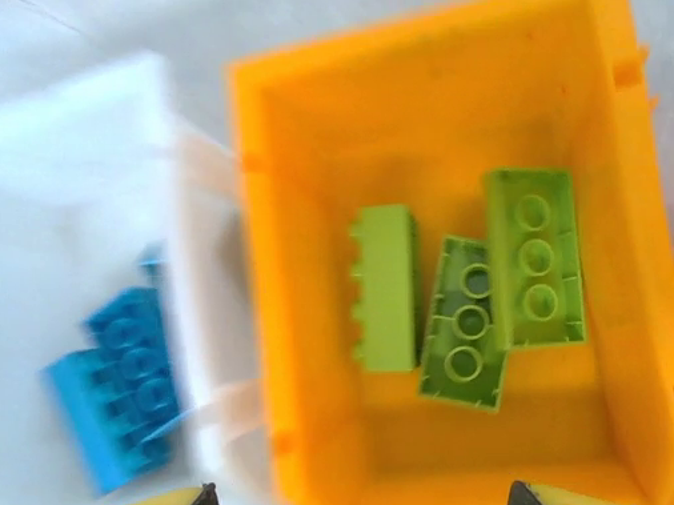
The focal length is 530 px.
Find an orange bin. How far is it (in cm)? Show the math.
Pixel: (280, 328)
Endpoints: (257, 306), (671, 248)
Apparent size = sqrt((671 - 257)^2 + (306 - 248)^2) = 418 px
True size ≈ 11.8 cm
Depth = focal length * true size / apparent size = 530 * 11.8 / 418 = 15.0 cm
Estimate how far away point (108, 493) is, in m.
0.230
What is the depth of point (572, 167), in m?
0.187
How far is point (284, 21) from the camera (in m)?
0.250
